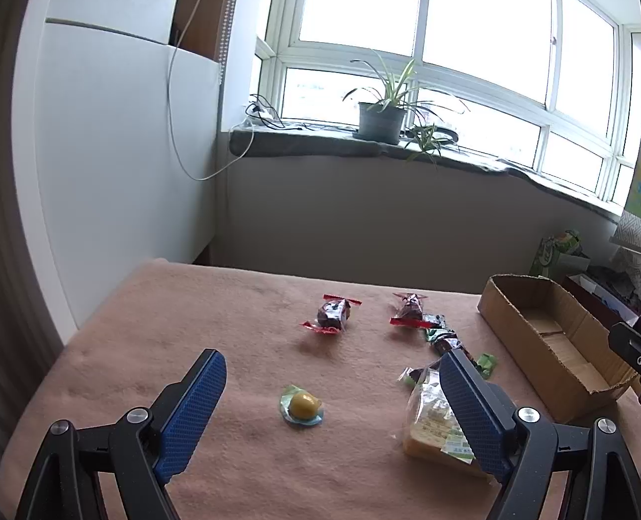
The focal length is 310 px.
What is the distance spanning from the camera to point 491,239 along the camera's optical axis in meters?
0.905

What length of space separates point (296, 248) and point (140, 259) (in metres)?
0.508

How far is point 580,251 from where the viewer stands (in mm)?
821

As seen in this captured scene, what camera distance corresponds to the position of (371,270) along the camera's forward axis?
960mm

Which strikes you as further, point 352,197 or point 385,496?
point 352,197

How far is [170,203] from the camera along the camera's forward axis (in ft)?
1.935

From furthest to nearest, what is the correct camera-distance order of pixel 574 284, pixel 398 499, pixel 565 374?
pixel 574 284
pixel 565 374
pixel 398 499

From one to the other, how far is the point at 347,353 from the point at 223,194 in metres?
0.678

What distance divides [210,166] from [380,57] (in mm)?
1107

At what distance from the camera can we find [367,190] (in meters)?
0.845

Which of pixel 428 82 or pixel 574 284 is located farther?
pixel 428 82

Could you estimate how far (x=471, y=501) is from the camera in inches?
6.91

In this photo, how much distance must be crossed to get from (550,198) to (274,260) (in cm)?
97.0

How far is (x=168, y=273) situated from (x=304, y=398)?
0.320 metres

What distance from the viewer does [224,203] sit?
2.862 feet

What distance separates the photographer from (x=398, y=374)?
0.322 meters

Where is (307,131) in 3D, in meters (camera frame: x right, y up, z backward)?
(-0.043, 0.391, -0.876)

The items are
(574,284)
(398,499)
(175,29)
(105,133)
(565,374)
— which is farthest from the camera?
(574,284)

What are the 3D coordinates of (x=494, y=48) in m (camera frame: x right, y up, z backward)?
(0.976, 1.230, -1.227)

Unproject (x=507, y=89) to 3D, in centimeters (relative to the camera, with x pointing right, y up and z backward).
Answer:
(106.1, 99.9, -132.0)

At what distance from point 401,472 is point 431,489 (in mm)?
32

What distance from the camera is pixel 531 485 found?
0.040 meters

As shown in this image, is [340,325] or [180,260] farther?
[180,260]
